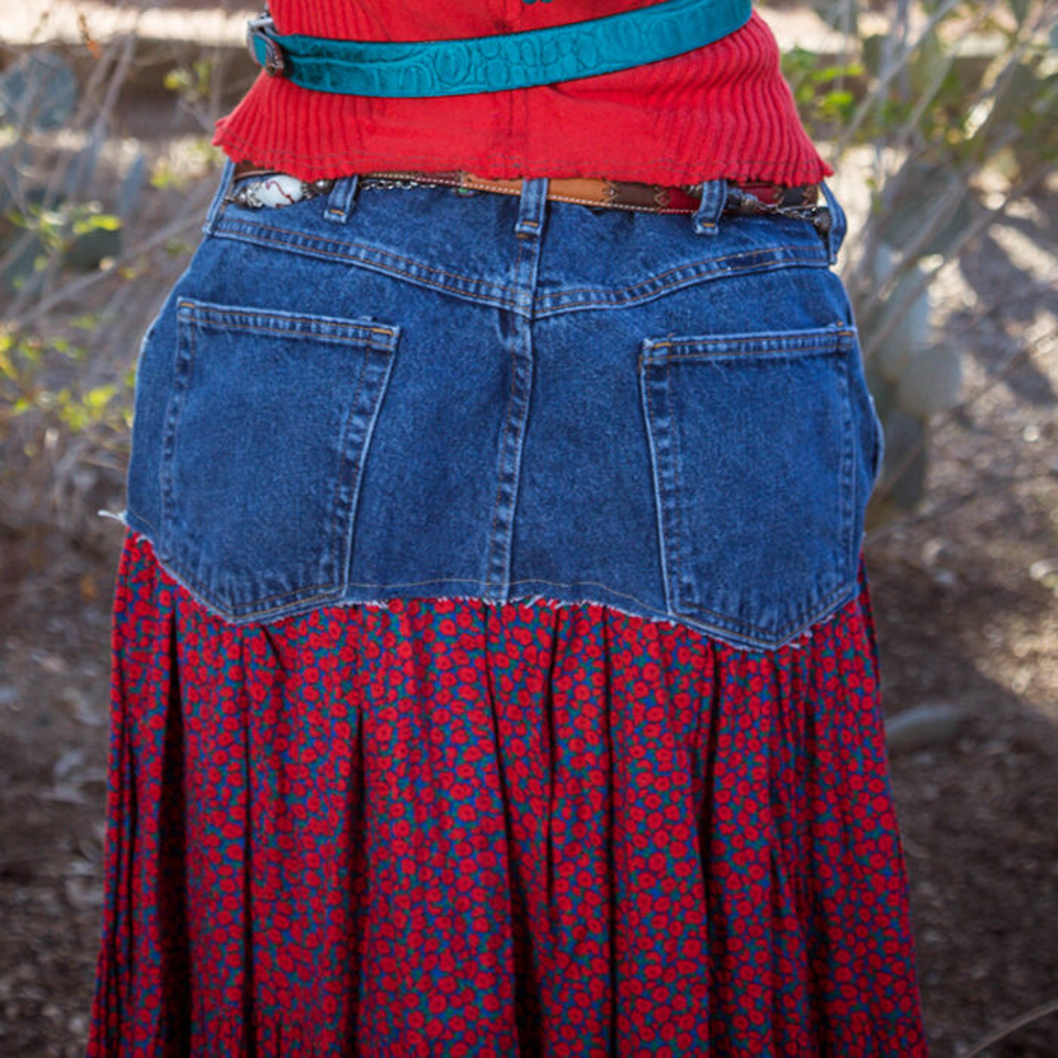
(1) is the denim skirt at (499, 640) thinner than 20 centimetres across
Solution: No.
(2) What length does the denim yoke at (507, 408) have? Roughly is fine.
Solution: 39 centimetres.
